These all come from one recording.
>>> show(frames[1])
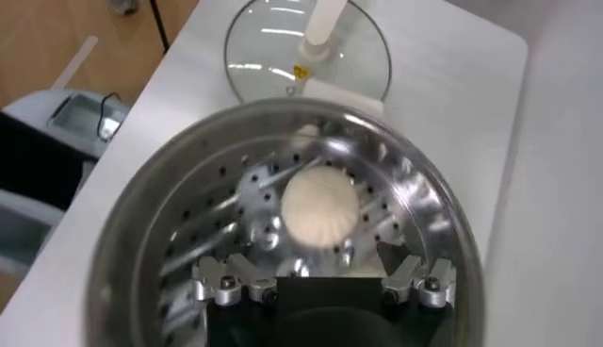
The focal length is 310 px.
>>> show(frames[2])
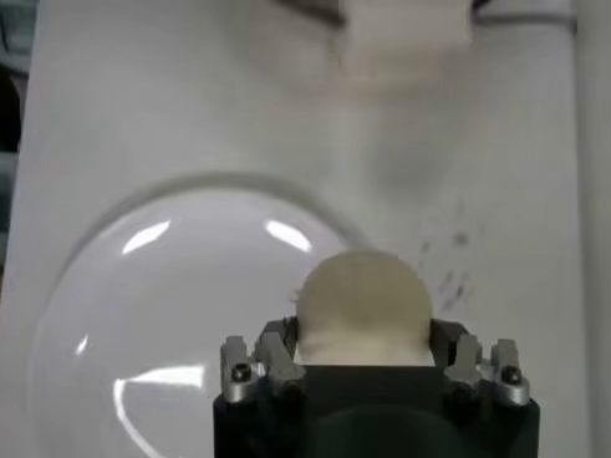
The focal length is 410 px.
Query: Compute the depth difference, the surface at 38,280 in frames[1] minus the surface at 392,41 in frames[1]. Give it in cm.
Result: Approximately -17.4cm
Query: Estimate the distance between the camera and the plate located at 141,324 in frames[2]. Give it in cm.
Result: Approximately 38.8cm
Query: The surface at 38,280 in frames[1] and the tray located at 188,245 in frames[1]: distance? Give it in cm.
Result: Approximately 26.4cm
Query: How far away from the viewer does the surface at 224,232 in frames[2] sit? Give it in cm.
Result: Approximately 40.1cm
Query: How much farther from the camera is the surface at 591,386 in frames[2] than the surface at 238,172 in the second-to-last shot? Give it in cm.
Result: 9.6cm
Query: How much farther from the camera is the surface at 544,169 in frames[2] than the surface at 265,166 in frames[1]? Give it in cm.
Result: 11.9cm
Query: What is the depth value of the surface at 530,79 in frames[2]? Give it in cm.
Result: Approximately 44.9cm
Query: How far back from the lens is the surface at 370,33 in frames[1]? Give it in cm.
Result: Approximately 56.3cm
